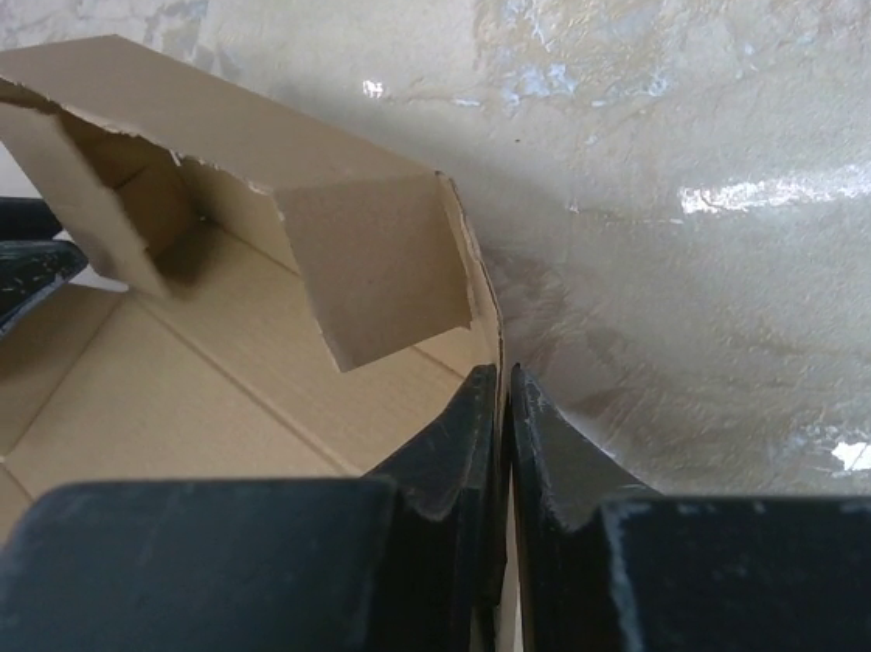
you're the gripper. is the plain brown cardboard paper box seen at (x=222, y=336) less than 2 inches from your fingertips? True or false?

False.

